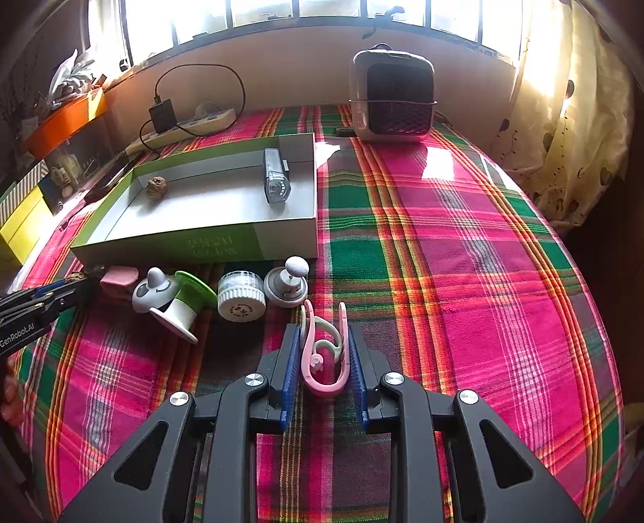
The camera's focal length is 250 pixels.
<question>I'm checking: the surface at (436,235) further than 30 centimetres from the camera? Answer yes or no.</question>
<answer>no</answer>
<question>I'm checking: the surface at (391,411) further than 4 centimetres from the camera? Answer yes or no.</question>
<answer>yes</answer>
<question>I'm checking: the surface at (303,141) further than 50 centimetres from the camera? Answer yes or no.</question>
<answer>no</answer>
